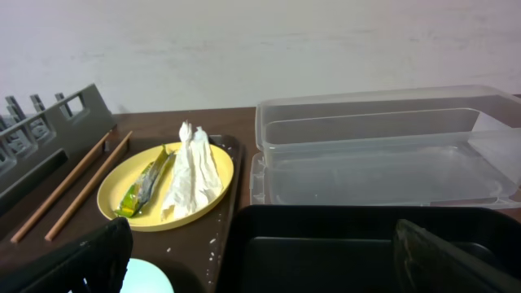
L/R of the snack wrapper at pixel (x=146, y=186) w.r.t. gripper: Left.
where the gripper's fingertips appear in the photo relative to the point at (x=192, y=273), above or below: Above.
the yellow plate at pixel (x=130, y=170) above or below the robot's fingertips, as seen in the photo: Above.
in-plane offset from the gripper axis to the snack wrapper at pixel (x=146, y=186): 154 mm left, 129 mm down.
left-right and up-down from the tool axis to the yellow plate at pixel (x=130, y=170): 197 mm left, 131 mm down.
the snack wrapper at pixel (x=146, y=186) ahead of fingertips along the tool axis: 230 mm.
